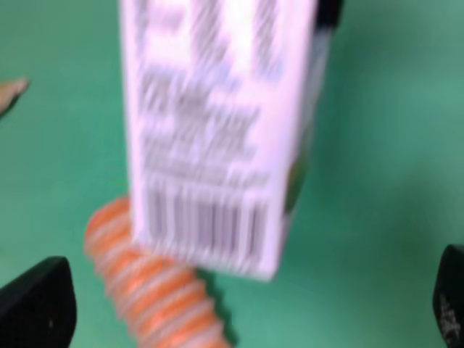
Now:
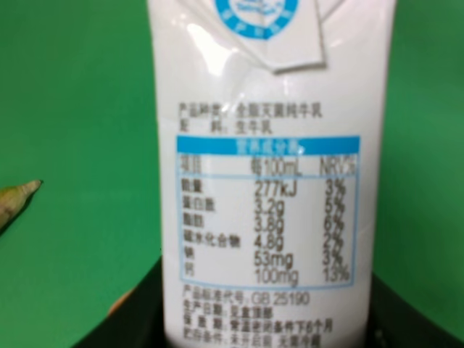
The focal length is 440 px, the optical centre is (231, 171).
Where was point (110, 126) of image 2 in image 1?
[100, 36]
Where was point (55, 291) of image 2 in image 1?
[33, 196]
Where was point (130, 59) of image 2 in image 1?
out of view
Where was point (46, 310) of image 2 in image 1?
[22, 214]
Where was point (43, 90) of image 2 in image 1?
out of view
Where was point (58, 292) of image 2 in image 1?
[36, 198]
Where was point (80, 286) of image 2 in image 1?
[58, 194]
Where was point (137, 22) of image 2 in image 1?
out of view
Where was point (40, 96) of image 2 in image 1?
out of view
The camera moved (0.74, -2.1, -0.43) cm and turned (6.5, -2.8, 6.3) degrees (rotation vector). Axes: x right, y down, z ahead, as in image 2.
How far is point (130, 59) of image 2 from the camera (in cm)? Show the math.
Match in image 1: out of view, so can't triangulate
Depth by eye ≈ 48.7 cm
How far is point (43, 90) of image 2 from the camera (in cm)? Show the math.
Match in image 1: out of view, so can't triangulate
Depth by eye ≈ 47.6 cm
